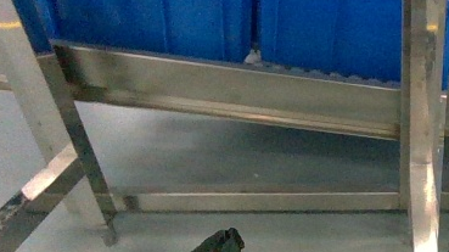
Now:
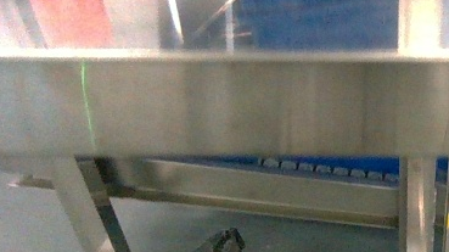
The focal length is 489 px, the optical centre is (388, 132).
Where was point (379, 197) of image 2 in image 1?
[378, 100]
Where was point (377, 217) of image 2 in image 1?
[377, 126]
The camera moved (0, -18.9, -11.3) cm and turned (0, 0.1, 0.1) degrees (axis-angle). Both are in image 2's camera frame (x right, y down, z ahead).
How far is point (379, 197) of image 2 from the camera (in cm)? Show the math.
Same point in image 1: (378, 100)
Lens distortion: small
Without the rotation = (378, 100) rotated by (0, -0.1, -0.1) degrees = (377, 100)
Parallax in y = 100 - 197 = -97 px
Pixels from centre = 100 - 132 = -32 px
Depth = (focal length * move down - pixels from centre * move ahead) / parallax = (489 * (-18.9) - (-32) * (-11.3)) / (-97) = (-9242.1 - 361.6) / (-97) = -9603.7 / (-97) = 99.0 cm
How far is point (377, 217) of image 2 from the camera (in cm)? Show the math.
Same point in image 1: (377, 126)
Lens distortion: small
Without the rotation = (377, 126) rotated by (0, -0.1, -0.1) degrees = (376, 126)
Parallax in y = 126 - 217 = -91 px
Pixels from centre = 126 - 132 = -6 px
Depth = (focal length * move down - pixels from centre * move ahead) / parallax = (489 * (-18.9) - (-6) * (-11.3)) / (-91) = (-9242.1 - 67.8) / (-91) = -9309.9 / (-91) = 102.3 cm
